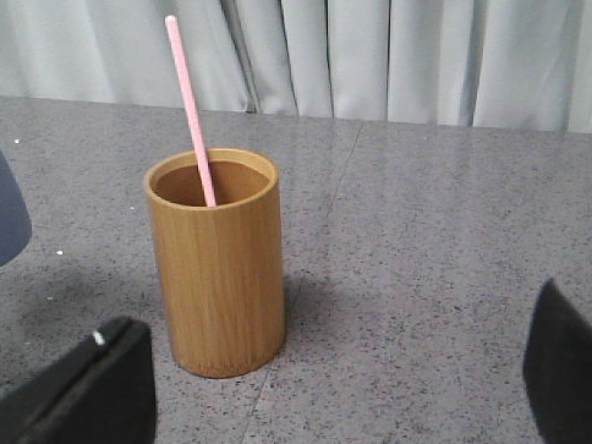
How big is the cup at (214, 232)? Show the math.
Physical span ~ 15.0 cm
Edge pixels: (210, 149), (221, 377)
Apparent span = sqrt((221 - 210)**2 + (377 - 149)**2) = 228 px
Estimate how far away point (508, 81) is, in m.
0.73
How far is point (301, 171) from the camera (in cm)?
65.9
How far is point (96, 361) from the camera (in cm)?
9.4
